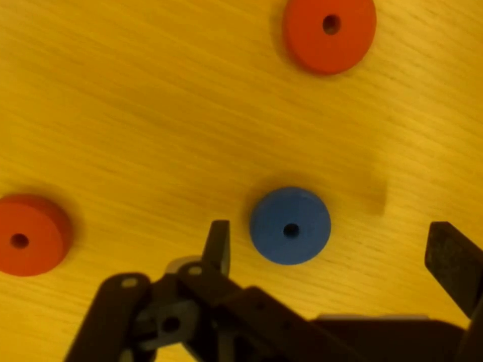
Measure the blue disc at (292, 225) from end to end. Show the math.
Physical size ~ 3.8 cm
Edge pixels: (249, 225), (330, 225)
Size in pixels = 330 - 249 = 81 px
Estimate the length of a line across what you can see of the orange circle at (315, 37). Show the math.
Physical size ~ 3.5 cm
Edge pixels: (284, 37), (373, 37)
Size in pixels = 373 - 284 = 89 px
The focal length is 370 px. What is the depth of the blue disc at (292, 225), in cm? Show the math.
Depth = focal length * physical size / size in pixels = 370 * 3.8 / 81 = 17.4 cm
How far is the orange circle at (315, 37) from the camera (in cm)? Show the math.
Depth = focal length * physical size / size in pixels = 370 * 3.5 / 89 = 14.6 cm
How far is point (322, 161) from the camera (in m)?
0.170
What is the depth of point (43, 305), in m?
0.180
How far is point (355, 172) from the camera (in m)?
0.173
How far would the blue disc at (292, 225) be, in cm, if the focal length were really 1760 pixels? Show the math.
Depth = focal length * physical size / size in pixels = 1760 * 3.8 / 81 = 82.6 cm
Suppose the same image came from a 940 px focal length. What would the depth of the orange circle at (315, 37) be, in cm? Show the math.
Depth = focal length * physical size / size in pixels = 940 * 3.5 / 89 = 37.0 cm
